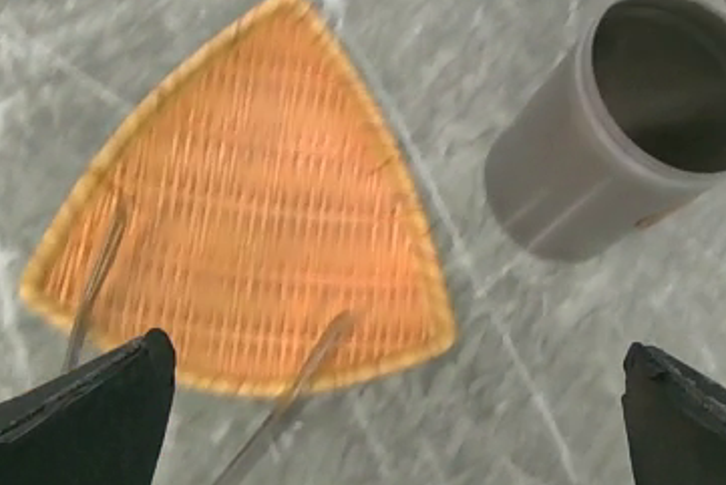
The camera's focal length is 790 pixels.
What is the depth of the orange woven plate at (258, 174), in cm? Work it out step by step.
Real size ≈ 19.0 cm
Edge pixels: (136, 110), (335, 388)
Size in the image = sqrt((335 - 136)^2 + (388 - 110)^2) = 342 px
Depth = focal length * real size / size in the image = 790 * 19.0 / 342 = 43.9 cm
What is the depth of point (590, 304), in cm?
52.1
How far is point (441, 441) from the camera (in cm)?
47.2
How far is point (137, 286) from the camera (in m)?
0.433
